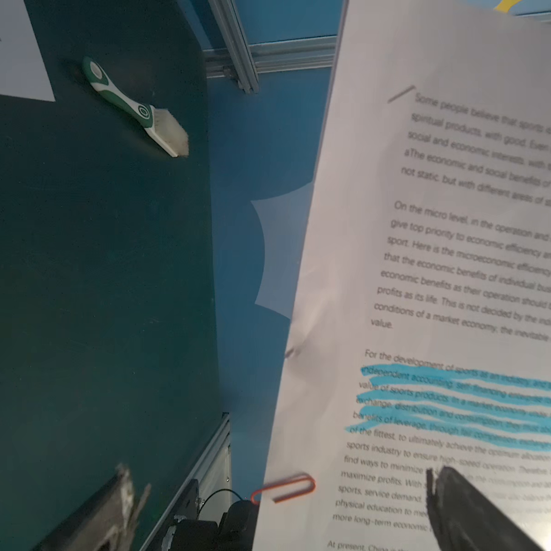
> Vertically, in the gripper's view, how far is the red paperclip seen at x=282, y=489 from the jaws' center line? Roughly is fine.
2 in down.
